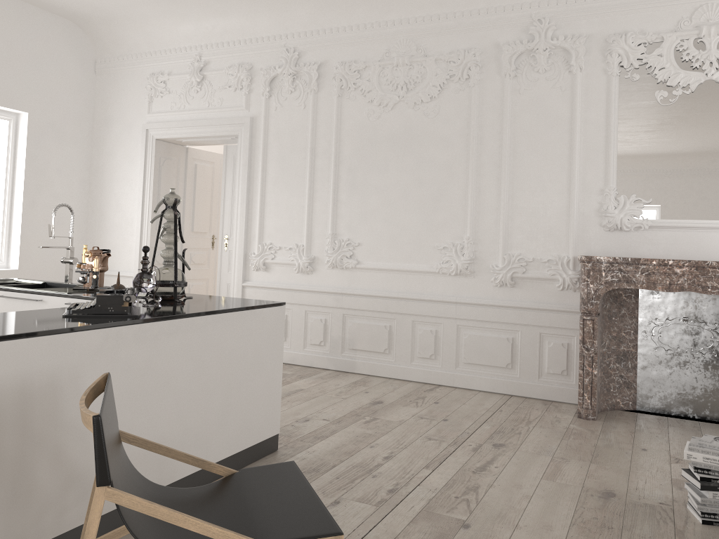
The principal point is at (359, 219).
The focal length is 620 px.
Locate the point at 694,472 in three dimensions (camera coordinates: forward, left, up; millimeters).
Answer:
(3041, -1643, -1239)

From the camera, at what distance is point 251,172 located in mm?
6728

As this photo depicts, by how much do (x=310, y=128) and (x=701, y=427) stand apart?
4316 millimetres

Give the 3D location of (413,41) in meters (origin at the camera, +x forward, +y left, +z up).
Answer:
(5.99, -0.53, 1.73)

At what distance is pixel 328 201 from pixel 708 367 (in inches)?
143

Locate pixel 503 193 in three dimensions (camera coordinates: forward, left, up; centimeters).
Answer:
(550, -128, 24)

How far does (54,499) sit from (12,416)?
399 mm

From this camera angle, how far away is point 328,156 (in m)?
6.33

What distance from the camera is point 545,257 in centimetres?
535

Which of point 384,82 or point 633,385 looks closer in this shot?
point 633,385

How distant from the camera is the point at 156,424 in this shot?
2802 millimetres

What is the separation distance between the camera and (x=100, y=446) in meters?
1.64

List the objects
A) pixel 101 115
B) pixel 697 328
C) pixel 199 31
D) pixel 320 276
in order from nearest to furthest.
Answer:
pixel 697 328
pixel 320 276
pixel 199 31
pixel 101 115

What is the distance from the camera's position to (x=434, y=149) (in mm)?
5839

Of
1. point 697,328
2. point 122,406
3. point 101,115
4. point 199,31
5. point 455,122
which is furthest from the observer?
point 101,115

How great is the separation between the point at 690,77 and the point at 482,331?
2.70m

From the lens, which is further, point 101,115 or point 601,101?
point 101,115

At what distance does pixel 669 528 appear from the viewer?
113 inches

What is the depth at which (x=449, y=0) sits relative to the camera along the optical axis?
5.80 m

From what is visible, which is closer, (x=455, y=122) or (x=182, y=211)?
(x=455, y=122)

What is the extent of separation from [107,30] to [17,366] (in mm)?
6316

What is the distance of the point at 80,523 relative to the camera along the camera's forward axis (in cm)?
244

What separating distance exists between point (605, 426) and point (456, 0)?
387cm
